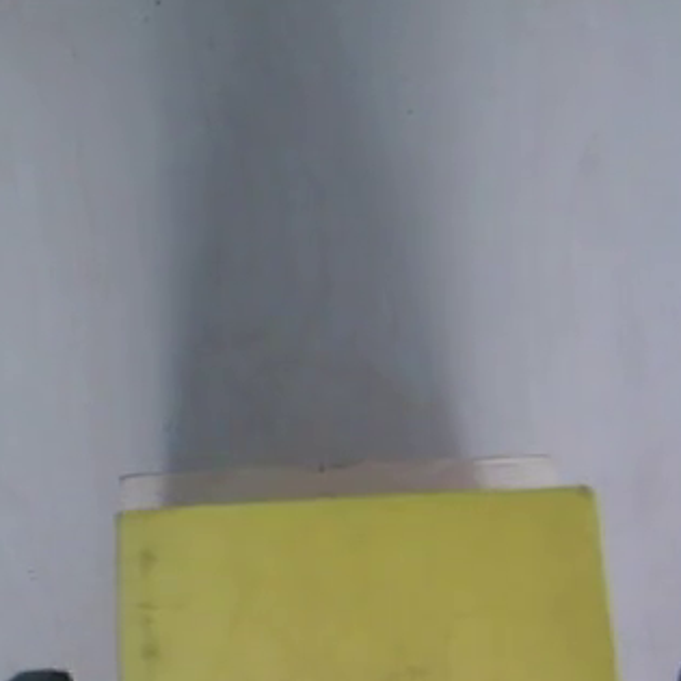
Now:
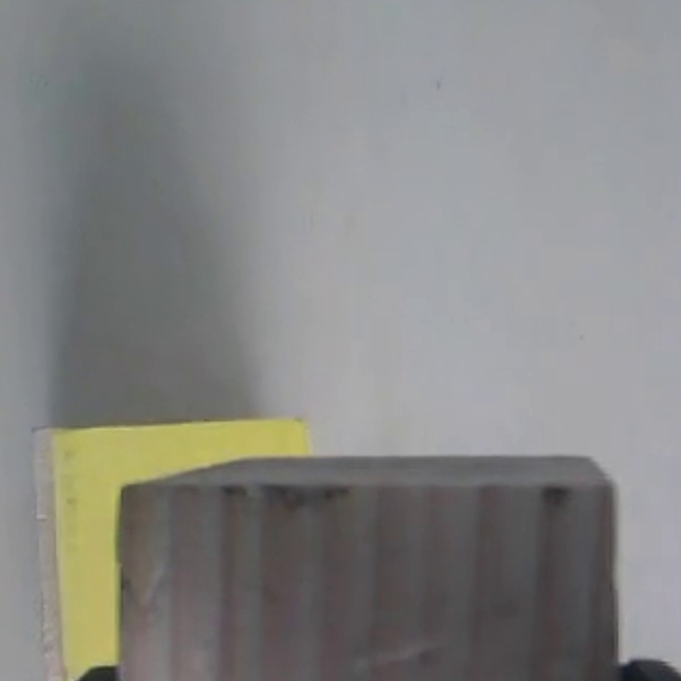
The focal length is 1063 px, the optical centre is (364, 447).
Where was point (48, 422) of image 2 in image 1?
[157, 462]
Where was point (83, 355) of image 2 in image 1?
[213, 364]
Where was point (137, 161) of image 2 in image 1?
[294, 93]
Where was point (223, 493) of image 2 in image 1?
moved
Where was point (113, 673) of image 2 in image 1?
on the gripper
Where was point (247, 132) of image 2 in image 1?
[447, 52]
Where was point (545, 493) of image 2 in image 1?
moved
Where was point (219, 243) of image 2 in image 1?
[404, 207]
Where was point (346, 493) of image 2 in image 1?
moved
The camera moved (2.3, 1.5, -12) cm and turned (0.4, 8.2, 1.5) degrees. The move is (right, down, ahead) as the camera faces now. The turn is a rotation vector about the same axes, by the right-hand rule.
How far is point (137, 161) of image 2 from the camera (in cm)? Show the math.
In image 1: (294, 93)
Lens distortion: small
Without the rotation = (294, 93) rotated by (-0.4, -8.2, -1.5) degrees = (130, 98)
Disparity in y = 98 - 161 = -63 px
Pixels from centre = 98 - 447 = -349 px
Depth = (focal length · move down - pixels from centre · move ahead) / disparity = (1063 · 1.5 - (-349) · (-12)) / (-63) = (1594.5 - 4188) / (-63) = -2593.5 / (-63) = 41.2 cm
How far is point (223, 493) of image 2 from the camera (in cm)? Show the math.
In image 1: it moved, so can't triangulate
Estimated depth ≈ 9.9 cm
